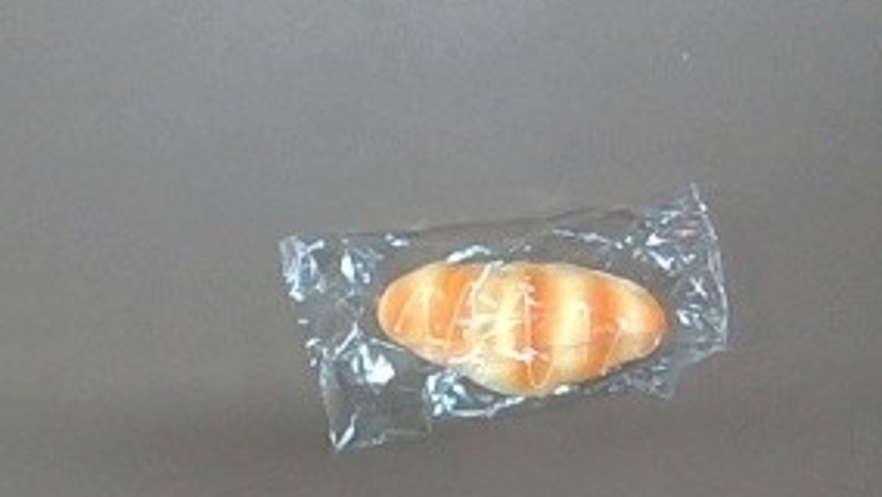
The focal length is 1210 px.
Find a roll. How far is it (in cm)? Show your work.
Position in the image: (513, 321)
Edges: (383, 329), (666, 329)
Apparent size = 666 - 383 = 283 px
Actual size ~ 13.0 cm
Distance from the camera = focal length * actual size / apparent size = 1210 * 13.0 / 283 = 55.6 cm
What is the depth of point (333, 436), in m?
0.575
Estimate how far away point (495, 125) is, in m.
0.560
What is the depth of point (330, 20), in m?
0.554
